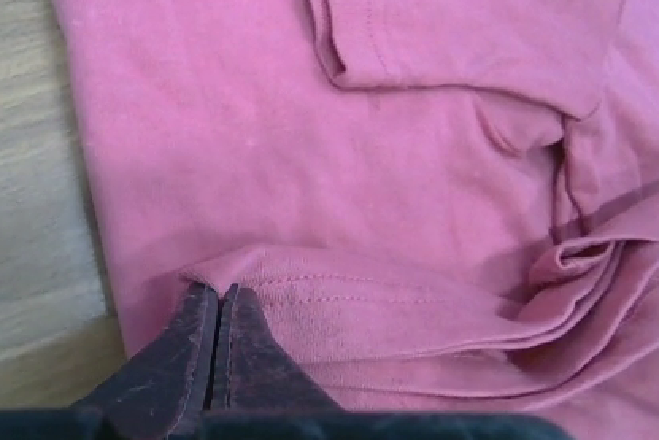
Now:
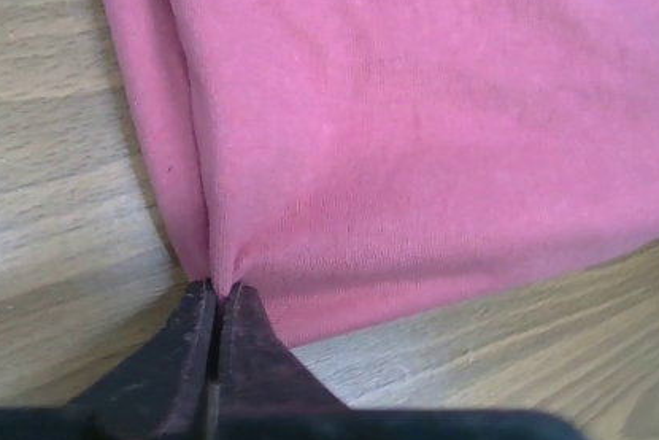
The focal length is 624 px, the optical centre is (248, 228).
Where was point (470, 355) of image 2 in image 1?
out of view
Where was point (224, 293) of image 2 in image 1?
on the gripper
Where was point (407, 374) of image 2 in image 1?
out of view
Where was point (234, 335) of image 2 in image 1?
on the gripper
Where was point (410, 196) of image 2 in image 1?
out of view
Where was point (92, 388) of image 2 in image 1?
on the gripper
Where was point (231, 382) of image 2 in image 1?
on the gripper
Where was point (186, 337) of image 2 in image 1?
on the gripper
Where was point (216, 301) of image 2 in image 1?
on the gripper
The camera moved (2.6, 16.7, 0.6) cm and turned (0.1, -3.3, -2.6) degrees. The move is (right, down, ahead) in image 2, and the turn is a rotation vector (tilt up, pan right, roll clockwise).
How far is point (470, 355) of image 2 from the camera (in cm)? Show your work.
Match in image 1: out of view, so can't triangulate
Depth ≈ 17.9 cm
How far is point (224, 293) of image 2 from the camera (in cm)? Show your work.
Match in image 1: it moves with the camera, so can't triangulate
Depth ≈ 13.9 cm
